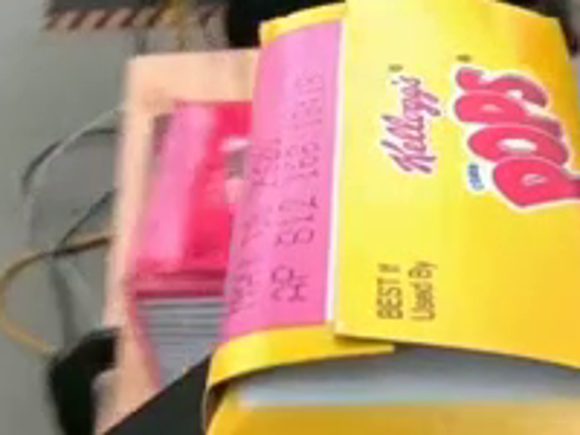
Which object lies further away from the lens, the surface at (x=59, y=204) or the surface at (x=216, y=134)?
the surface at (x=59, y=204)

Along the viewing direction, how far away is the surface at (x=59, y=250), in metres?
1.805 meters

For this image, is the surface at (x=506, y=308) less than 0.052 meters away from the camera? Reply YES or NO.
NO

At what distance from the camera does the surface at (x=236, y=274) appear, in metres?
0.087 meters

